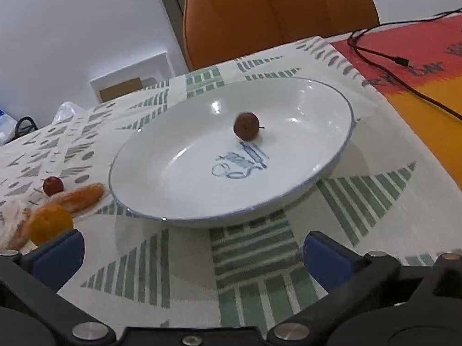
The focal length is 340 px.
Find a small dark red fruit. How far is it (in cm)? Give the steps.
Pixel: (247, 126)
Endpoints: (240, 138), (253, 113)
Apparent size = √((253 - 240)² + (138 - 113)²) = 28 px
True size ≈ 2.6 cm
Depth = focal length × true size / apparent size = 340 × 2.6 / 28 = 31.6 cm
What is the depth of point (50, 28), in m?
1.686
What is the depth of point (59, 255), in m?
0.109
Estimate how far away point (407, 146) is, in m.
0.219
